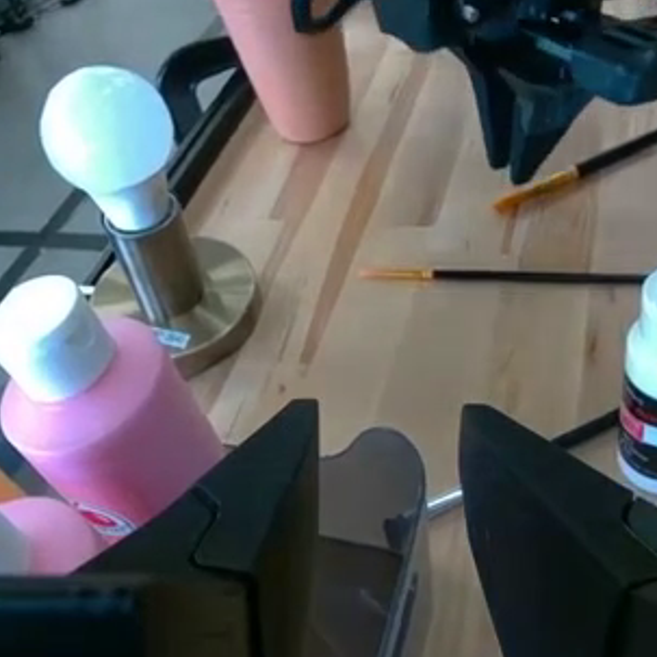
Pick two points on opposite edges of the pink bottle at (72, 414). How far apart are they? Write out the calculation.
Actual span ~ 4.6 cm
Edges: (27, 456), (155, 339)
Apparent span = sqrt((155 - 27)**2 + (456 - 339)**2) = 173 px
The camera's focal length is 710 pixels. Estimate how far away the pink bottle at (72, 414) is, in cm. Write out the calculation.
Depth = focal length * actual span / apparent span = 710 * 4.6 / 173 = 18.9 cm
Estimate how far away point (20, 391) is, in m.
0.190
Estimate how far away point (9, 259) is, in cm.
210.9
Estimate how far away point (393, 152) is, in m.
0.486
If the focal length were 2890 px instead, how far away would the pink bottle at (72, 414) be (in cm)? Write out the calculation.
Depth = focal length * actual span / apparent span = 2890 * 4.6 / 173 = 76.8 cm
